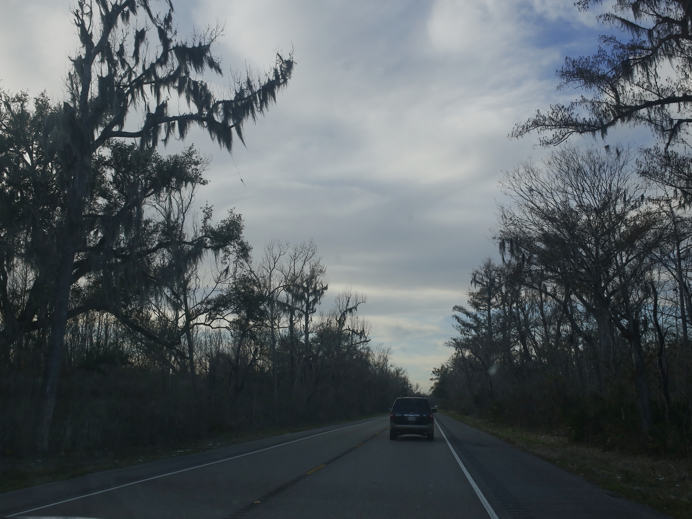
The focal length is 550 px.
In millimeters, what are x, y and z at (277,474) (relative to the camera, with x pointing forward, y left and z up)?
(11705, 1438, -4562)

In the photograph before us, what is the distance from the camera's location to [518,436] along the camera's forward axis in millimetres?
25960

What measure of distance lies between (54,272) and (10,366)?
415cm

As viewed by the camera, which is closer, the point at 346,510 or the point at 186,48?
the point at 346,510

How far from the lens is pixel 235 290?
2465cm

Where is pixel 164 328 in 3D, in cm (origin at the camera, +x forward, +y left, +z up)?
(2586, 847, -324)

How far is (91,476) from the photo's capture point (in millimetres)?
12307

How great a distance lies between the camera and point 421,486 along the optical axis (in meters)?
10.4

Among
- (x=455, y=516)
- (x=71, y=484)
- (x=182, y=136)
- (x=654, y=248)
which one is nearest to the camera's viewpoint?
(x=455, y=516)

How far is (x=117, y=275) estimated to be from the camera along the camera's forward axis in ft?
58.0

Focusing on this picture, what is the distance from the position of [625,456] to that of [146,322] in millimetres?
18935

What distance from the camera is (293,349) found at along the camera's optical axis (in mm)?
47864

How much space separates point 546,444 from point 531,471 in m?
8.60

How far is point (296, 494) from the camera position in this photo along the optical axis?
9148 millimetres

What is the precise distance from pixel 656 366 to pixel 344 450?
34.2ft

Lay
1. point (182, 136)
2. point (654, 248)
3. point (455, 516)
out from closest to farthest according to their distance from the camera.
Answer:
point (455, 516) < point (654, 248) < point (182, 136)

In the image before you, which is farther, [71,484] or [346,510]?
[71,484]

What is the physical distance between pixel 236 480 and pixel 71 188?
37.5ft

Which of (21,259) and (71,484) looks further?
(21,259)

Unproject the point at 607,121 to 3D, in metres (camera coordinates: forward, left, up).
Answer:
(13.21, -6.31, 3.33)

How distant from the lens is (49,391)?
17140 millimetres

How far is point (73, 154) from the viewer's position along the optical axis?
17.4 meters

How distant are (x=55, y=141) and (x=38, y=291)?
16.0 feet
